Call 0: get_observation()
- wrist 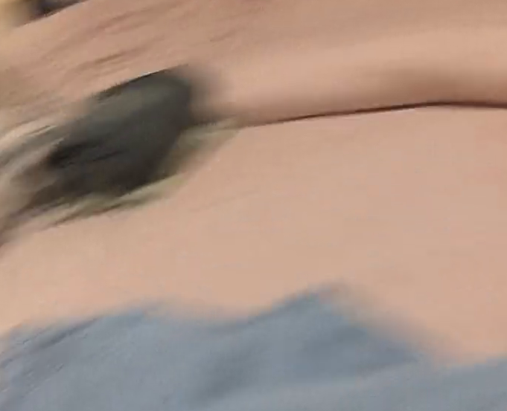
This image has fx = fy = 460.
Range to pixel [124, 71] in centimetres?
94.1 cm.
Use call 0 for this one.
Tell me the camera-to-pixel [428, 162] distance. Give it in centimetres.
41.1 cm.
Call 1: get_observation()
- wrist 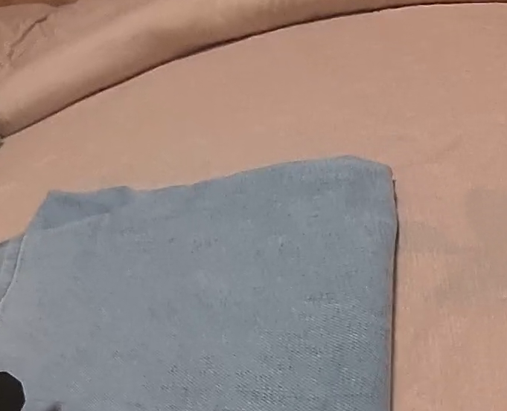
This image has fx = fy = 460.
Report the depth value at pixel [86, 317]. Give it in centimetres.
19.6 cm.
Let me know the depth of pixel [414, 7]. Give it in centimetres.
48.7 cm.
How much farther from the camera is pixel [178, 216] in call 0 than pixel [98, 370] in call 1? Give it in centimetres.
33.2 cm.
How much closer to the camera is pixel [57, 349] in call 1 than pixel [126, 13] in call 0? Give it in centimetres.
85.2 cm.
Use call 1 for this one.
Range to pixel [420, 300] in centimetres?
14.8 cm.
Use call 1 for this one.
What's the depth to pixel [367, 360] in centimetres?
12.9 cm.
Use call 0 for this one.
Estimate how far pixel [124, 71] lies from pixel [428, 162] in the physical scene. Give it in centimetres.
73.1 cm.
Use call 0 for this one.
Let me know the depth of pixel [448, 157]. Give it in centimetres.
40.8 cm.
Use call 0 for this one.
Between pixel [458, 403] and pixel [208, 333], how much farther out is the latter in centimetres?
10.3 cm.
